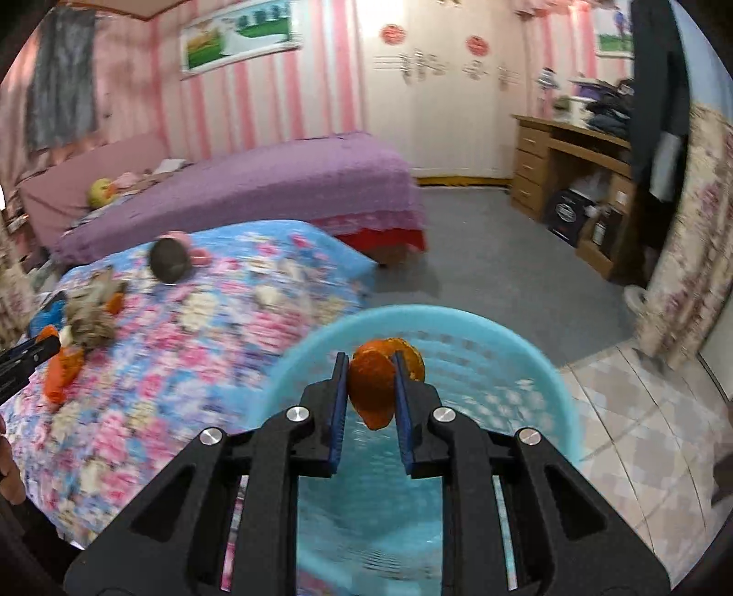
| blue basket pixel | <540, 380> |
